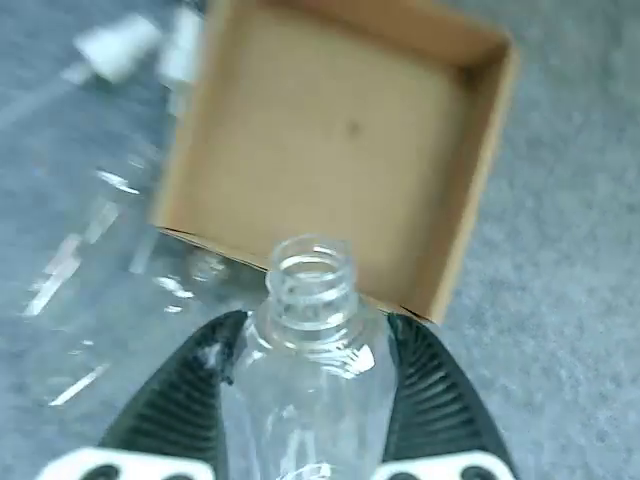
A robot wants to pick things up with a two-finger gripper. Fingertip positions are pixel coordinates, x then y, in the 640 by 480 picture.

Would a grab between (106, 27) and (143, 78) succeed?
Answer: Yes

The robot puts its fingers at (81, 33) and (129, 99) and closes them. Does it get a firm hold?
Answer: Yes

